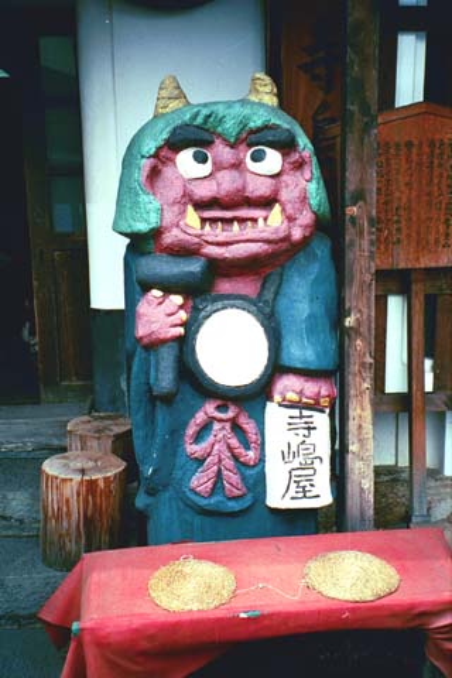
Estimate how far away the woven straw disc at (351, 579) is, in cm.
240.2
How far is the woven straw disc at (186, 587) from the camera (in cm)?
235.4
